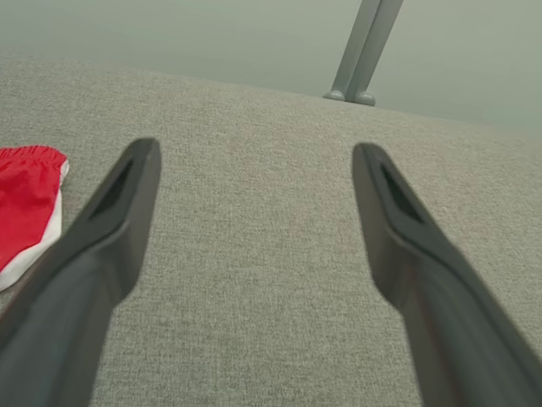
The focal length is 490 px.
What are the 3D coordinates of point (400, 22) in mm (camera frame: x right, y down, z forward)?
(199, -278, 719)

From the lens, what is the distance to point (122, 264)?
84 millimetres

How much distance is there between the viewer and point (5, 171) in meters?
0.25

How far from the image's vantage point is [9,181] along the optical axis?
246mm

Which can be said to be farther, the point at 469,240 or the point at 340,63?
the point at 340,63

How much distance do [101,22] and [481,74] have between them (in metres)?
0.60

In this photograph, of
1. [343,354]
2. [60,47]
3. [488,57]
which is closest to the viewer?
[343,354]

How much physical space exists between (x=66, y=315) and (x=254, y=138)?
1.010 ft

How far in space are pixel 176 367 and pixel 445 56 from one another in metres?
0.70

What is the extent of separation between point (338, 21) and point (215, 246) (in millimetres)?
550

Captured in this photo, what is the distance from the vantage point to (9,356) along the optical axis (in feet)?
0.20

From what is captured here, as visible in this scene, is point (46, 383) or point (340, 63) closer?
point (46, 383)

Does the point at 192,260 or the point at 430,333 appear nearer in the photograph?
the point at 430,333

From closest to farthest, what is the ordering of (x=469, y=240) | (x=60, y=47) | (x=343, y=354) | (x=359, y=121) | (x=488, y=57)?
(x=343, y=354) → (x=469, y=240) → (x=359, y=121) → (x=60, y=47) → (x=488, y=57)

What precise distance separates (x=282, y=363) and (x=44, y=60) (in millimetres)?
319

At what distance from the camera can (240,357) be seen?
23.6 centimetres

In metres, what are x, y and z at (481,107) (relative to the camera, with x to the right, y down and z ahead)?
(0.362, -0.166, 0.833)

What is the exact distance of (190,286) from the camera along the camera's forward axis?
0.834 ft

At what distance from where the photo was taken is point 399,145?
0.42 metres

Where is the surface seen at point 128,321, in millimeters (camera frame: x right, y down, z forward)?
(-67, 55, 232)

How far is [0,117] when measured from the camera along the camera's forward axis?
315mm

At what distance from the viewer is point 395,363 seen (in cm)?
25.4

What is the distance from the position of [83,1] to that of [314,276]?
1.608ft
